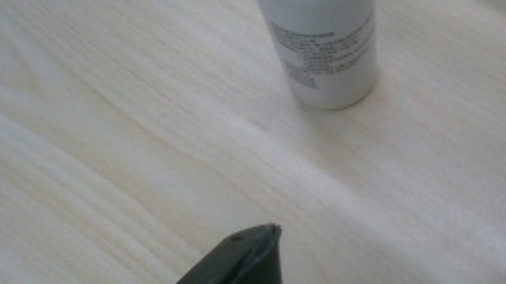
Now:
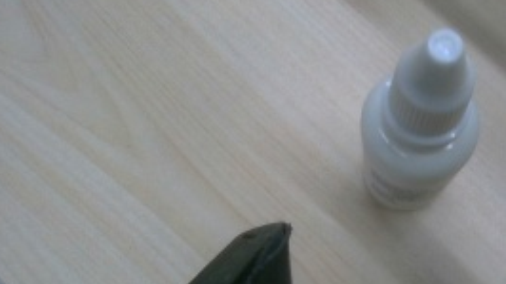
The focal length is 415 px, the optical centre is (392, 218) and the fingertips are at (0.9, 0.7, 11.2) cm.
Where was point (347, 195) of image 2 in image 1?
[273, 104]
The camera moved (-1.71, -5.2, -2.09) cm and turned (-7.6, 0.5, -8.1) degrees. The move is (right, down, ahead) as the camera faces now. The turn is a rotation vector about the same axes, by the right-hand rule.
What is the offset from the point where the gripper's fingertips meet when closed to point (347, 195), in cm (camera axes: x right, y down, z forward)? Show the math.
Match in image 1: (273, 104)
Lens distortion: small
Corrected for the turn = (273, 104) rotated by (7.6, -0.5, 8.1) degrees = (285, 25)
Parallax in y = 25 - 195 = -170 px
Pixels from centre = 25 - 218 = -193 px
Depth = (focal length · move down - pixels from centre · move ahead) / parallax = (415 · (-5.2) - (-193) · (-2.09)) / (-170) = (-2158 - 403.37) / (-170) = -2561.37 / (-170) = 15.1 cm
Right of the camera = (x - centre x) · depth / focal length = (347 - 392) · 15.1 / 415 = -1.6 cm
Down from the camera = (y - centre y) · depth / focal length = (195 - 218) · 15.1 / 415 = -0.8 cm
Offset = (right, down, depth) - fingertips = (-1.6, -0.8, 15.1) - (0.9, 0.7, 11.2) = (-2.5, -1.5, 3.9) cm
Between the fingers? no
